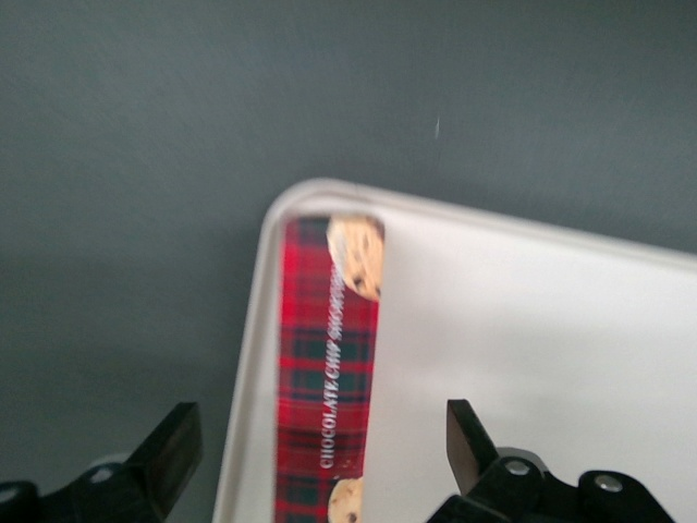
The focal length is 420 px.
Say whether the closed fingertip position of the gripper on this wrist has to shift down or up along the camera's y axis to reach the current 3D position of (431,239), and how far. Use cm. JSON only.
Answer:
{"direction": "up", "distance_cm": 6.8}

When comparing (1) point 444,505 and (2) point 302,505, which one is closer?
(1) point 444,505

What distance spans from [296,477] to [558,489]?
117mm

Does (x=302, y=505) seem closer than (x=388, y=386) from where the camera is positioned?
Yes

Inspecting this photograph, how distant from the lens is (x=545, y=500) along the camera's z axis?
3.79 inches

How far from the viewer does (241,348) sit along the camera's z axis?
0.24 meters

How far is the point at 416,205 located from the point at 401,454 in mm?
147

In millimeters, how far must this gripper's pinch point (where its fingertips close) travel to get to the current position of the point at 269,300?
87

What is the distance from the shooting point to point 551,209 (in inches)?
9.35

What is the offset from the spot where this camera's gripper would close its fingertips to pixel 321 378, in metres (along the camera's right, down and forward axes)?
(0.000, -0.006, 0.014)

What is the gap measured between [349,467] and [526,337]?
0.423ft

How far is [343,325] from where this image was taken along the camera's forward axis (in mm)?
174

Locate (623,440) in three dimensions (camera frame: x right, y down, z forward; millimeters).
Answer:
(167, 106, 257)

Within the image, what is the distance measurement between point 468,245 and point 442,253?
0.051 feet

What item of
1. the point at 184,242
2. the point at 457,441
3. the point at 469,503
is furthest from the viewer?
the point at 184,242

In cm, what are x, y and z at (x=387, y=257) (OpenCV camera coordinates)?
(2.0, -0.5, 23.5)

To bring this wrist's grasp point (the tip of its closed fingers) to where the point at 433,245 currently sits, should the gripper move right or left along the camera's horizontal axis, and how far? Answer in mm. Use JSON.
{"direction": "right", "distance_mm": 58}

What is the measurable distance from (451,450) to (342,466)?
0.06 meters

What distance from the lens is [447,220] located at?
234 millimetres

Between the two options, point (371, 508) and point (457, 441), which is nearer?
point (457, 441)

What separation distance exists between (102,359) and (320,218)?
0.16 metres

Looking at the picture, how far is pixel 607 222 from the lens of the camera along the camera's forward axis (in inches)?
9.46

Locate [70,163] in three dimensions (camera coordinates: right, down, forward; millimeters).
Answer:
(-149, -55, 222)

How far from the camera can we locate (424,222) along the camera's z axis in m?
0.23

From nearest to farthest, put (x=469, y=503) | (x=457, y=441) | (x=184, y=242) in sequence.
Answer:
(x=469, y=503) < (x=457, y=441) < (x=184, y=242)

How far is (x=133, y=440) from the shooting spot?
0.24 m

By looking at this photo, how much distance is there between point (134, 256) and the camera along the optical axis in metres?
0.23
